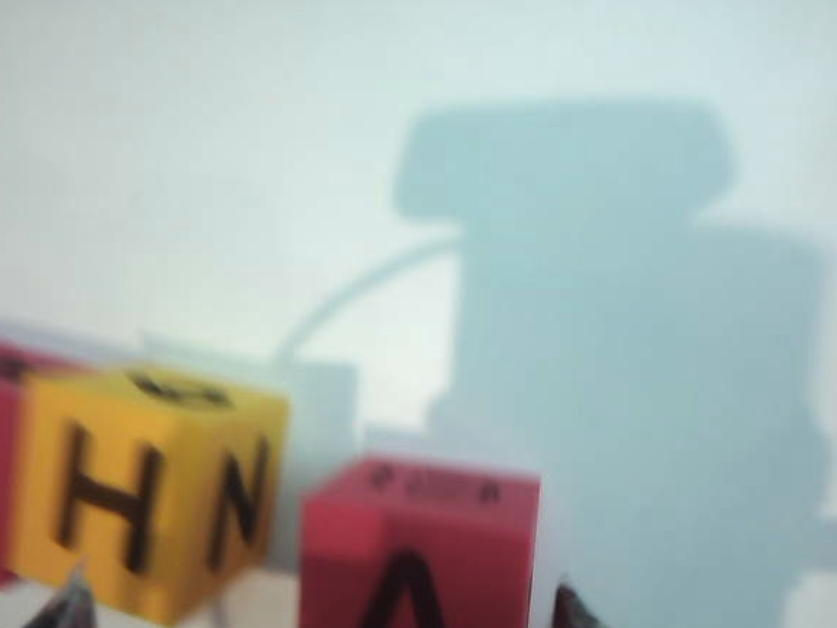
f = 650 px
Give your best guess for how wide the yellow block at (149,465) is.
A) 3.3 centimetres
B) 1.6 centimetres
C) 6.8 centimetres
C)

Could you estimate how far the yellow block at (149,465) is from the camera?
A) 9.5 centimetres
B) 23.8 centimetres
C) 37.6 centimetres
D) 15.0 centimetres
D)

